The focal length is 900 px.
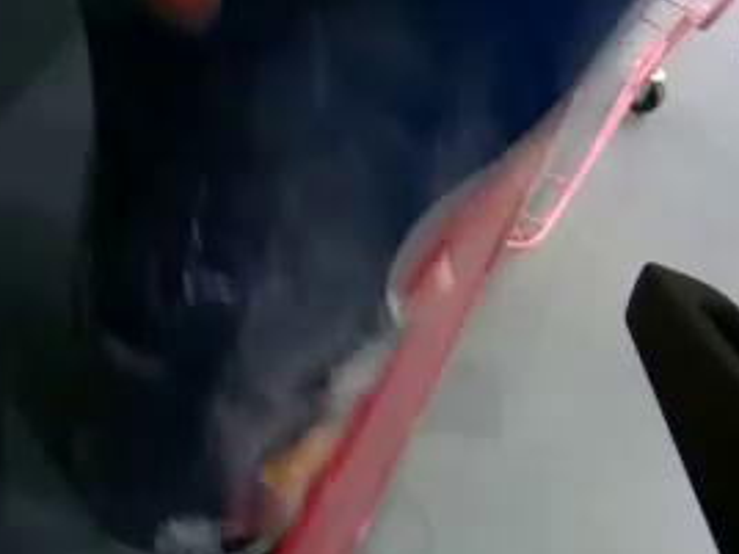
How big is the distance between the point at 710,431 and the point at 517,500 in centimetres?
121.8

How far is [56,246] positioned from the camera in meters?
0.265

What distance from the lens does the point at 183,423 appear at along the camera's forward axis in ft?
0.532

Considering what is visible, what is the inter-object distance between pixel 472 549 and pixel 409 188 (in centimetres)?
118.1

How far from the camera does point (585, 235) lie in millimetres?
1568

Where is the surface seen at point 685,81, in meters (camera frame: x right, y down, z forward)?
(0.575, -0.360, 1.833)

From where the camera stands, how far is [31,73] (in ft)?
0.970

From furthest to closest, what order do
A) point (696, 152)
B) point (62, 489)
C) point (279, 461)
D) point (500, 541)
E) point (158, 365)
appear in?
point (696, 152) → point (500, 541) → point (62, 489) → point (279, 461) → point (158, 365)

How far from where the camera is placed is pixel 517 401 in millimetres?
1369

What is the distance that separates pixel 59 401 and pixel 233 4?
17.7 cm

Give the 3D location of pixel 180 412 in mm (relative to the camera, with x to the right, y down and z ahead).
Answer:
(-34, 25, 159)

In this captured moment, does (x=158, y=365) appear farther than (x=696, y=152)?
No

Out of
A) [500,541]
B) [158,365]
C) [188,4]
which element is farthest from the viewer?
[500,541]

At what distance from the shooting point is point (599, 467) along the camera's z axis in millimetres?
1359

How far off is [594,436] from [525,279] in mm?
264

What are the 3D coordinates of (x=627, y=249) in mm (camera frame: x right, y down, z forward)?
(410, -41, 1572)

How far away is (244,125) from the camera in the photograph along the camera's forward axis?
0.104 m

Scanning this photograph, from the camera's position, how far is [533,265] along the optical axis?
150.0cm

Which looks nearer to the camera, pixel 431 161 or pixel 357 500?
pixel 431 161

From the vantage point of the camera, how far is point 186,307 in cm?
13.4

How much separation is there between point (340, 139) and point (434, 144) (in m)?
0.011

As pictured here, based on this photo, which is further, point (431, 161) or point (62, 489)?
point (62, 489)

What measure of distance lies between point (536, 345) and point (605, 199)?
1.085ft
